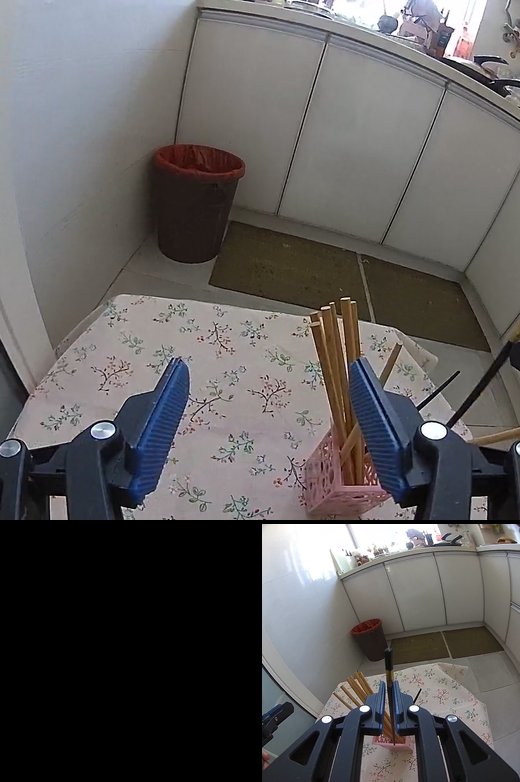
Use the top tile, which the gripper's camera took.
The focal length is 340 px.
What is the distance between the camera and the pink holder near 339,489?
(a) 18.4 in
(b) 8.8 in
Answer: b
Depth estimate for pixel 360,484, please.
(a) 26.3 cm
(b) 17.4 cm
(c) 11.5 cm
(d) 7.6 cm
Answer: a
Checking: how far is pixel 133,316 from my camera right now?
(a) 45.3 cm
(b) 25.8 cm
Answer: a
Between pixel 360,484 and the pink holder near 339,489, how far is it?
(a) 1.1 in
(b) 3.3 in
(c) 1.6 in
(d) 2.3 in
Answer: d
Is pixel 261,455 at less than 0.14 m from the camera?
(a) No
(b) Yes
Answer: a
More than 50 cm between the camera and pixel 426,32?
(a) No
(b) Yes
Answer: b
